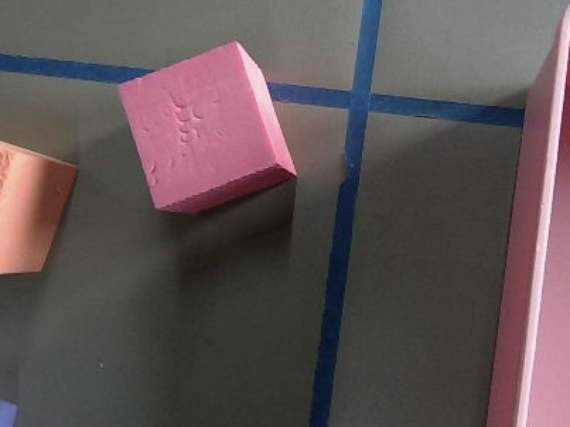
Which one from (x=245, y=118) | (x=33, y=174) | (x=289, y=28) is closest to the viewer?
(x=245, y=118)

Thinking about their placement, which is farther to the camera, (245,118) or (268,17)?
(268,17)

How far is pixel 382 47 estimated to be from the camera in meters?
0.348

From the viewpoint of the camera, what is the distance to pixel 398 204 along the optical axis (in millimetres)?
344

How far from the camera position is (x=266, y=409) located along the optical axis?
0.351 m

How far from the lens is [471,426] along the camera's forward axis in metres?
0.334

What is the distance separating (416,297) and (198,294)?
116mm

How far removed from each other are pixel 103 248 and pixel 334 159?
13.5 centimetres

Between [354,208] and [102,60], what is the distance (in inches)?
6.48

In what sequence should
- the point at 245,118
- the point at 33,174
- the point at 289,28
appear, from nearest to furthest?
the point at 245,118, the point at 33,174, the point at 289,28

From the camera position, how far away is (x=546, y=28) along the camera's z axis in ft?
1.097

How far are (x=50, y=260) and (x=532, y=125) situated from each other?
0.866ft

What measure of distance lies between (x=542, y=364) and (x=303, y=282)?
0.129 m

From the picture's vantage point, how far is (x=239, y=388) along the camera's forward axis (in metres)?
0.354

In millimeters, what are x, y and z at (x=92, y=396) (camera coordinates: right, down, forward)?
(-102, 97, 367)

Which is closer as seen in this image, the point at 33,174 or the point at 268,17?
the point at 33,174

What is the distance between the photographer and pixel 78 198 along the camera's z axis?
14.66 inches

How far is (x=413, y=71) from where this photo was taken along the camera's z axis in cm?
34.5

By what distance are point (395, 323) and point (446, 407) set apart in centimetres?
4.9

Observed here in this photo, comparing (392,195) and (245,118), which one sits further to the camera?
(392,195)

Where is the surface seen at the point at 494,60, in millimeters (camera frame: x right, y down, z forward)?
(112, -82, 338)

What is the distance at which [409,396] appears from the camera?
339 millimetres

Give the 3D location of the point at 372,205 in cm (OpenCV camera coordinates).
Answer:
(4.7, -0.4, 34.6)
